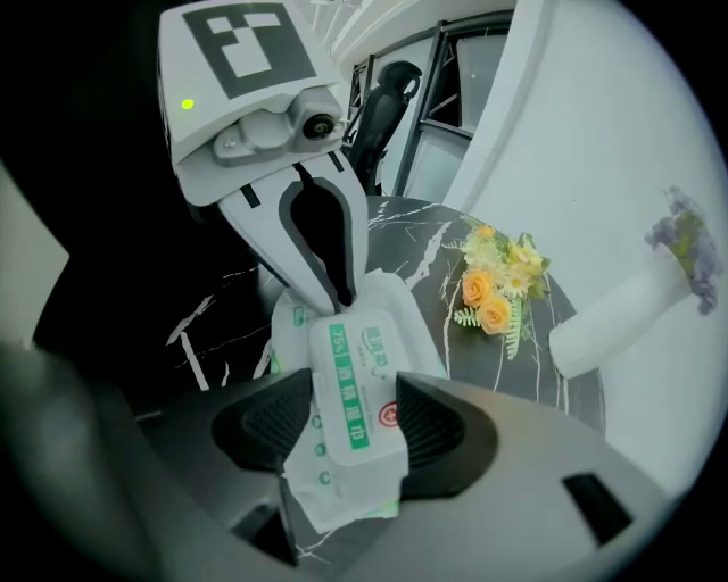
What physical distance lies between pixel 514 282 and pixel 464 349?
0.342 ft

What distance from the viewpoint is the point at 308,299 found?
11.0 centimetres

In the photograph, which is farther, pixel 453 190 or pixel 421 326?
pixel 453 190

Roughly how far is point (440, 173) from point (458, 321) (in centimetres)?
135.1

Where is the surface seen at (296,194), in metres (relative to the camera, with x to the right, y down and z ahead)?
(-0.037, -0.057, 0.093)

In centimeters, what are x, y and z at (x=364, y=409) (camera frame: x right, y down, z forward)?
(0.5, 7.1, 8.9)

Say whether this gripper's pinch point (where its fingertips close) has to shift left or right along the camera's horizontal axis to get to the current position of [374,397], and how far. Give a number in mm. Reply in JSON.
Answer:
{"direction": "right", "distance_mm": 18}

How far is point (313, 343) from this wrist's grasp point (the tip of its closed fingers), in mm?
28

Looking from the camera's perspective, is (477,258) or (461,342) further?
(477,258)

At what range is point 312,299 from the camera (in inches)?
4.34

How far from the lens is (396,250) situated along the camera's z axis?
0.829 ft

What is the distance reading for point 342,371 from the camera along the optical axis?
10.1 cm

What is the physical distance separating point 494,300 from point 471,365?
7.6cm

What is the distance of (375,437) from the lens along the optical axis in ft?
0.265

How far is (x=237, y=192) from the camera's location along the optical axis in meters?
0.071

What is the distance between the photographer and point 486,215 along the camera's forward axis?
1.720 feet

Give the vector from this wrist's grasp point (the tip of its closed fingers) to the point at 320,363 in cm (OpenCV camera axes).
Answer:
(-1.6, -0.6, -0.4)

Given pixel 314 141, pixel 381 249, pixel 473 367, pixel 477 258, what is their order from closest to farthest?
pixel 314 141
pixel 473 367
pixel 477 258
pixel 381 249

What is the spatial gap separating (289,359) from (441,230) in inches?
13.46

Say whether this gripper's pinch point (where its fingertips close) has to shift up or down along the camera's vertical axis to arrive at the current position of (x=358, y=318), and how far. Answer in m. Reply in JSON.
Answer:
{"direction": "up", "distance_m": 0.031}

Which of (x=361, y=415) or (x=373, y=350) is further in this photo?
(x=373, y=350)

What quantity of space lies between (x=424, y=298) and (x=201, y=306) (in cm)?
26.8

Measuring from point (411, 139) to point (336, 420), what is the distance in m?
1.707

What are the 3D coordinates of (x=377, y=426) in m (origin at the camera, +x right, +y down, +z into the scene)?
(0.012, 0.081, 0.084)

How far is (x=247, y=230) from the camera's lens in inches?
3.08

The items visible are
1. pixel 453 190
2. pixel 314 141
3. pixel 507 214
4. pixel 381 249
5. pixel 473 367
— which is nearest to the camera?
pixel 314 141

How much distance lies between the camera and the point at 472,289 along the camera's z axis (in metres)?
0.180
